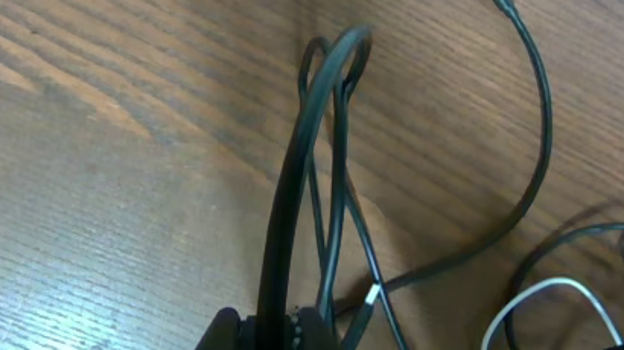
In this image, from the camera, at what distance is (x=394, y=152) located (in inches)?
11.46

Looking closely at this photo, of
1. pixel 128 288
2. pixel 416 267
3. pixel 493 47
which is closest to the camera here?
pixel 128 288

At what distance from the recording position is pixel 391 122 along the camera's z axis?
291 mm

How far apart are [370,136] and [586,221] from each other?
152mm

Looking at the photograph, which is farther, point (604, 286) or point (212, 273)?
point (604, 286)

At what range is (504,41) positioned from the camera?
31.5 centimetres

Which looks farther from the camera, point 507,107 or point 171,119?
point 507,107

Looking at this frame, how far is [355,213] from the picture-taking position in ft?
0.927

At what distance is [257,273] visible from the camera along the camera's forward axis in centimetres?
26.6

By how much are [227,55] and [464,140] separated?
0.489ft

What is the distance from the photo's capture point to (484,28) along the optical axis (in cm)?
31.1

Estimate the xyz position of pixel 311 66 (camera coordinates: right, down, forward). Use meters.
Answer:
(-0.001, -0.062, 0.280)

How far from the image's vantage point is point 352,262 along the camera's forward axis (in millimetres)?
281

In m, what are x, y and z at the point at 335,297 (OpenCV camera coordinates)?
(0.012, 0.068, 0.278)

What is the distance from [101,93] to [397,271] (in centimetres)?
19.0

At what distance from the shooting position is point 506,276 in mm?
307

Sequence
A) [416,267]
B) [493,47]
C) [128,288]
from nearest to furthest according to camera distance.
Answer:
[128,288], [416,267], [493,47]

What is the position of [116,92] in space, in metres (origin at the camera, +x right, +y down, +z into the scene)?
(-0.103, -0.043, 0.250)

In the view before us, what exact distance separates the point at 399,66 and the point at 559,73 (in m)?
0.109

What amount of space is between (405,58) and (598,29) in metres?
0.139

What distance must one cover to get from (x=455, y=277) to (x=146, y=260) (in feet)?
0.578

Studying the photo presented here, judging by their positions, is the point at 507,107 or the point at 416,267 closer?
the point at 416,267

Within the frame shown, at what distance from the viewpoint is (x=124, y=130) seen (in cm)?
25.1
